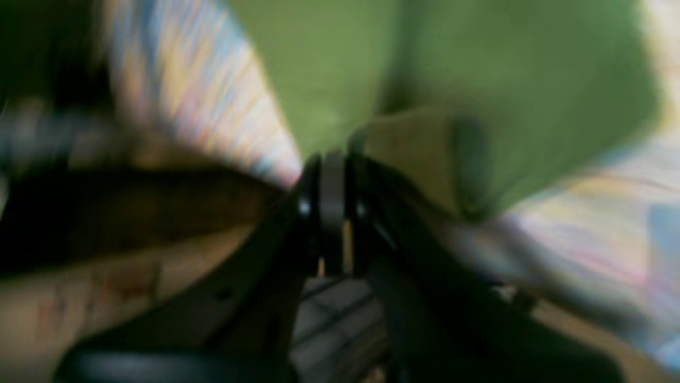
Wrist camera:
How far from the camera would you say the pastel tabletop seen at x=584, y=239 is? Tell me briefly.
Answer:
About 10.9 cm.
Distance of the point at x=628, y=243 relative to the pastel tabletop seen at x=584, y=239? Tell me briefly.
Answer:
About 1.2 cm apart.
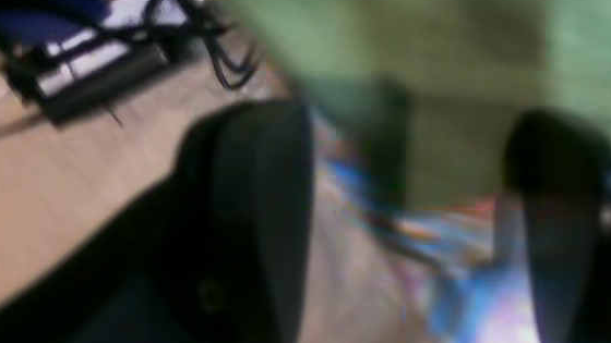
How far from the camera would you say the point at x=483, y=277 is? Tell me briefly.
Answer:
About 11.7 cm.
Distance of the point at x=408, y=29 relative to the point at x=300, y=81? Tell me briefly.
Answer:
About 2.2 cm apart.
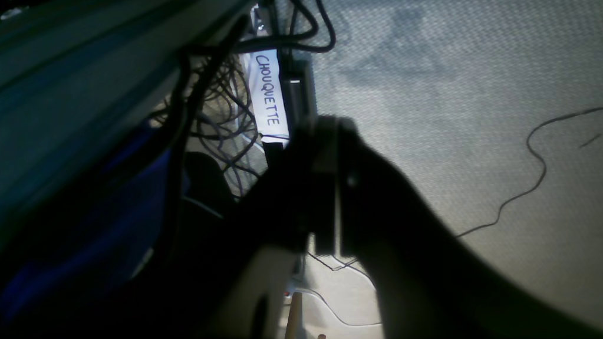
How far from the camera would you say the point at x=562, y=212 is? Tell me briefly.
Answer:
About 67.6 cm.
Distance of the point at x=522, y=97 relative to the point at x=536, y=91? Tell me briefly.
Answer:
About 2.3 cm apart.
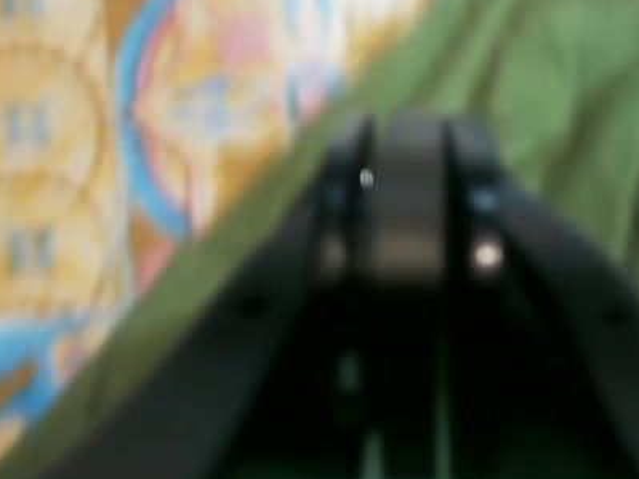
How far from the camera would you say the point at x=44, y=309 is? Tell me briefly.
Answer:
About 20.2 cm.
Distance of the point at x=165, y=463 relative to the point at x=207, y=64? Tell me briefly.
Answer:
About 14.7 cm apart.
